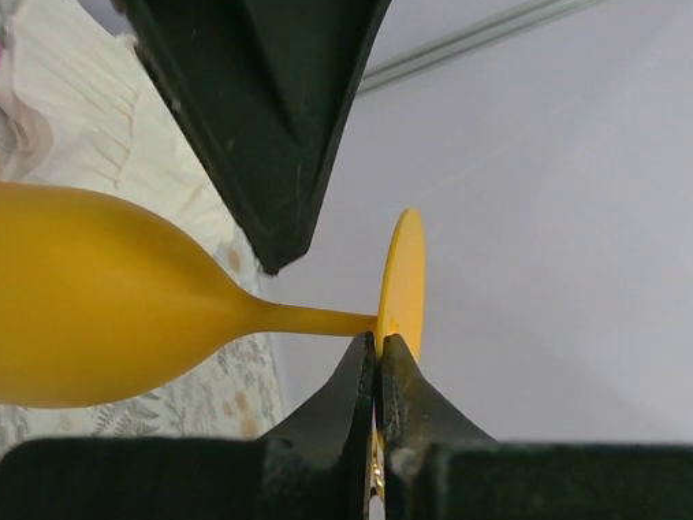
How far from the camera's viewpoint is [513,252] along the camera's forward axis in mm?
778

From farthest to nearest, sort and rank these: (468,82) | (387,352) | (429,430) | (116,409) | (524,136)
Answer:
1. (468,82)
2. (524,136)
3. (116,409)
4. (387,352)
5. (429,430)

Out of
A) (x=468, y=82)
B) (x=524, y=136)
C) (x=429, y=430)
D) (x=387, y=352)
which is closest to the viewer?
(x=429, y=430)

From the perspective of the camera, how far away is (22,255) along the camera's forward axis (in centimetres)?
14.2

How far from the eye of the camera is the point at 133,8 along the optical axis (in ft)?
0.373

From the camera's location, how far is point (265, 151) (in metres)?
0.140

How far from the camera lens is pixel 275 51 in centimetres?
13.3

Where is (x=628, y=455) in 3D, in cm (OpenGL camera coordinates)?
(1.8, -1.2, -3.2)

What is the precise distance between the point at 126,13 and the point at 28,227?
66mm

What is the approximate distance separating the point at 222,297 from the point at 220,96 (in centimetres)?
5.7

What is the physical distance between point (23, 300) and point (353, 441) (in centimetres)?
10.5

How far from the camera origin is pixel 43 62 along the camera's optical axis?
521 millimetres

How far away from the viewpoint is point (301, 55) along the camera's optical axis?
0.445ft

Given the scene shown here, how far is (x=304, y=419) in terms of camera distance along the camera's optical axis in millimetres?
86

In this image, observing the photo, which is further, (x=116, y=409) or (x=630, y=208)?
(x=630, y=208)

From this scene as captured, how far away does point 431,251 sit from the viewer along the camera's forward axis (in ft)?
2.700

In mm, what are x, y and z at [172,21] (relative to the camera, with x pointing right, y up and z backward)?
(-38, 53, -122)

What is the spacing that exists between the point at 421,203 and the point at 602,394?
38.4 cm

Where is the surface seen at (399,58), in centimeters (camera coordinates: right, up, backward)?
(9.0, 33.5, -89.3)

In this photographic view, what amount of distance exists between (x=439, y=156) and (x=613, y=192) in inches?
10.51

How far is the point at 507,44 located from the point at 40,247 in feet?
2.838

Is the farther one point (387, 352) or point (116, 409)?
point (116, 409)

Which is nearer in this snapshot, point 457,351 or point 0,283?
point 0,283
